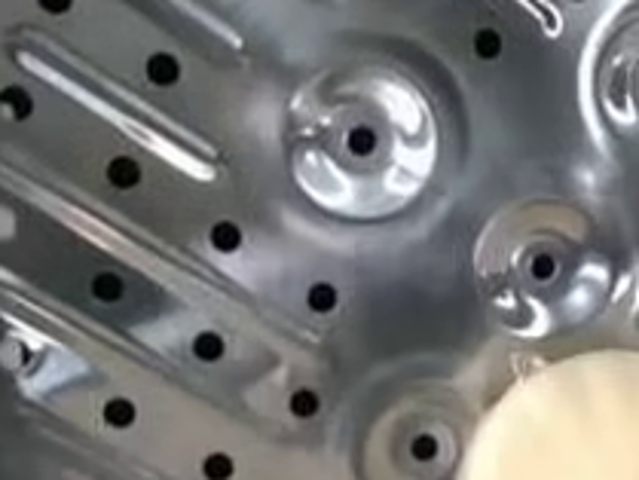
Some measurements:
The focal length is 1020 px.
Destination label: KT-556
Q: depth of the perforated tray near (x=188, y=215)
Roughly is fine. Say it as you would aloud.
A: twenty-four centimetres
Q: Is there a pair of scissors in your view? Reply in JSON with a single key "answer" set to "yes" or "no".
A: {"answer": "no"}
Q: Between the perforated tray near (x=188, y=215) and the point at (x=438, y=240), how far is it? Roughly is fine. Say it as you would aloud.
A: six centimetres
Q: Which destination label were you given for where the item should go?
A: KT-556
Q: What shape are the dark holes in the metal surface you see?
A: The dark holes are round.
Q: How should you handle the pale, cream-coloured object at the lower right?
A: Grip it gently and lift it straight up, in case it is soft.
